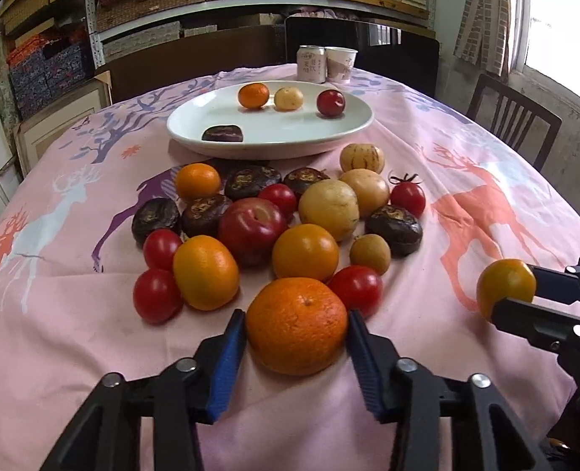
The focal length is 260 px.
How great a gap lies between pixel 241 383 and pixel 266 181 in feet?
0.470

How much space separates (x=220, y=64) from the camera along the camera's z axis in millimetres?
1018

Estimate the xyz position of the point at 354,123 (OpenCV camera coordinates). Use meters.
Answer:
(0.078, -0.139, 0.293)

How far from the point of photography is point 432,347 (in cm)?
11.5

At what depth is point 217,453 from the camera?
0.080 metres

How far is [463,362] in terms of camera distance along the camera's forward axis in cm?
10.3

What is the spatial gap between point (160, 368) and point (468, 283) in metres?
0.199

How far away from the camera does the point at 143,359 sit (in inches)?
4.56

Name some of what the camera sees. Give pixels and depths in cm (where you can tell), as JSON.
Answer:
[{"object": "white plate", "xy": [291, 137]}, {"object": "can", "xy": [311, 64], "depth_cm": 46.8}, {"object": "paper cup", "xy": [340, 65], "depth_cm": 47.7}, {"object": "chair", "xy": [509, 118]}, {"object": "large orange", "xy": [297, 325], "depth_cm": 9.7}]

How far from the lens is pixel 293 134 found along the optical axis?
0.286 metres

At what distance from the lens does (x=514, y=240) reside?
17.2 centimetres

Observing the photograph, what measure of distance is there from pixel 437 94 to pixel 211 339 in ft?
6.266

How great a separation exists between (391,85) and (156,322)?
62.4cm

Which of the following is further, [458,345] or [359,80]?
[359,80]

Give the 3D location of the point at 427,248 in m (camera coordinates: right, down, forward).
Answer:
(0.099, 0.008, 0.169)

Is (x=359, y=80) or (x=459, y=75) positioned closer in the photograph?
(x=359, y=80)

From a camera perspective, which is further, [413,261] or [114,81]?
[114,81]

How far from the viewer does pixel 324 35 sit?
2.318m
